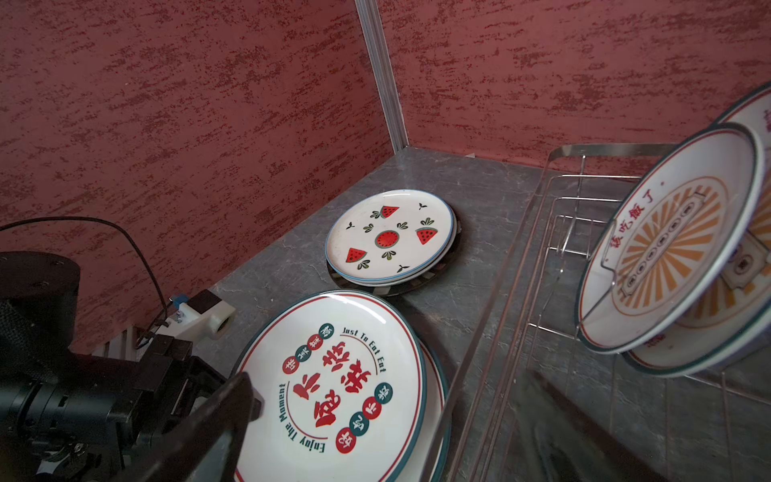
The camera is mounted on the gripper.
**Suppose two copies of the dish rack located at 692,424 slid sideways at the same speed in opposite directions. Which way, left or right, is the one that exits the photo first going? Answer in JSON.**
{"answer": "right"}

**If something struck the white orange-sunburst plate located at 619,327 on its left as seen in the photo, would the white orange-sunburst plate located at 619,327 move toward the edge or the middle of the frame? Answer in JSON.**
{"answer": "the edge"}

